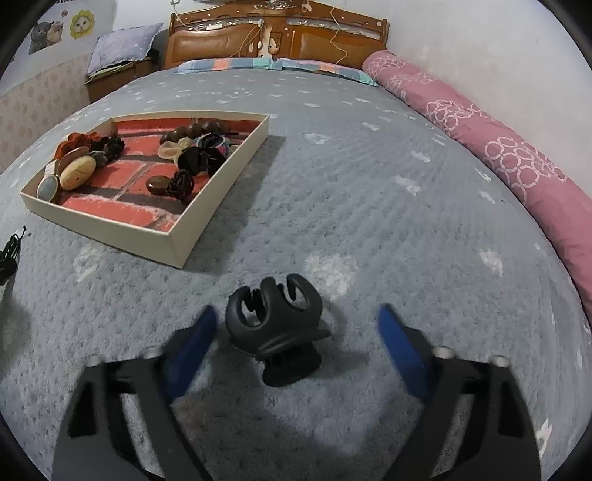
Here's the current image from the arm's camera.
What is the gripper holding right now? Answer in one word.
Nothing
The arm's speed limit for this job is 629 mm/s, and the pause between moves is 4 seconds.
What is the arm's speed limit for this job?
629 mm/s
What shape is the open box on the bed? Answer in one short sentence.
The open box is rectangular.
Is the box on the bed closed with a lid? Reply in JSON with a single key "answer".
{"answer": "no"}
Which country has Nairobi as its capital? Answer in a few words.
Kenya
Who is nearer to the camera, pixel 405,275 or the black hair clip seen at 275,325?
Should be the black hair clip seen at 275,325.
